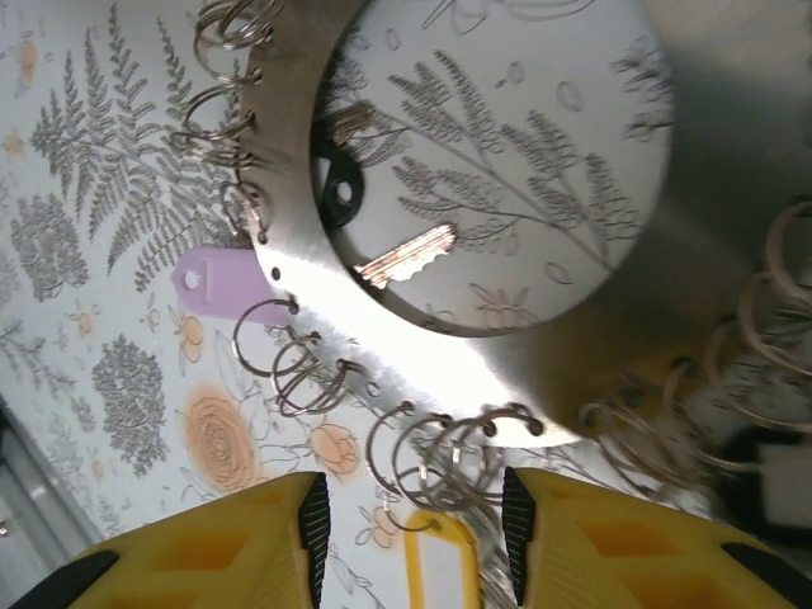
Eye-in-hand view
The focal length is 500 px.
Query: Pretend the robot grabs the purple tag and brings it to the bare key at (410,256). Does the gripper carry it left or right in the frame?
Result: right
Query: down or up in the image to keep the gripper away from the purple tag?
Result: down
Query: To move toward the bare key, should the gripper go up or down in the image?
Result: up
